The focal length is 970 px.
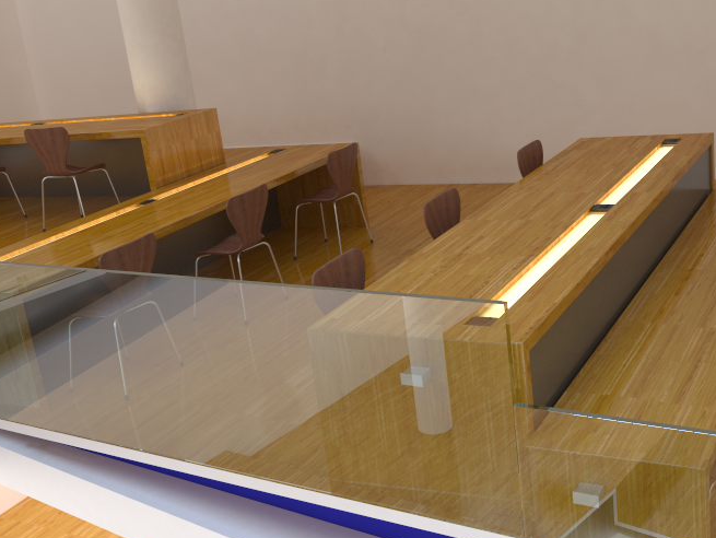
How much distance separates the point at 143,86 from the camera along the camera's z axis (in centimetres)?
696

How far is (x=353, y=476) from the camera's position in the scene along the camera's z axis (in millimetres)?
3296

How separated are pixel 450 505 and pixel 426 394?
39 cm

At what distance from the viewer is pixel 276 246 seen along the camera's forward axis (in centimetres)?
677

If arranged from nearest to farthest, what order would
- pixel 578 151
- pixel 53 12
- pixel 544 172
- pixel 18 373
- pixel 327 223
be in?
pixel 18 373 < pixel 544 172 < pixel 578 151 < pixel 327 223 < pixel 53 12

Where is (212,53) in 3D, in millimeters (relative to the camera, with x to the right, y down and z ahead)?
(-1305, -1936, 8709)

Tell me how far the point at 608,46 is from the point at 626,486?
195 inches

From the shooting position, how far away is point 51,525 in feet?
30.6

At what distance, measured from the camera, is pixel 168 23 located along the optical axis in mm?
6869

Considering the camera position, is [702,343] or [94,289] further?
[94,289]

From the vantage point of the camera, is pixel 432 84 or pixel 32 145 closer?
pixel 32 145

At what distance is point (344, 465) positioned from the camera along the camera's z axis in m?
3.30

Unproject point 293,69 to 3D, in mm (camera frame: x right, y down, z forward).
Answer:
(-556, -1714, 8363)

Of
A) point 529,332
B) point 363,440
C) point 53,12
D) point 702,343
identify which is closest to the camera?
point 529,332

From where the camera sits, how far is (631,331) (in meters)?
3.70

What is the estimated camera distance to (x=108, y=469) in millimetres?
4187

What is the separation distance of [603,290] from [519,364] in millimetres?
915

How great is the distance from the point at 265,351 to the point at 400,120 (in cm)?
496

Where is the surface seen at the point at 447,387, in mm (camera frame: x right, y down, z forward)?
(273, 363, 2961)

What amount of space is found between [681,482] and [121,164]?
546 centimetres

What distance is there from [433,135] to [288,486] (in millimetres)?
4894

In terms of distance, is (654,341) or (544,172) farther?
(544,172)

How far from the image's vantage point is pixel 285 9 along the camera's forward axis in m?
8.21
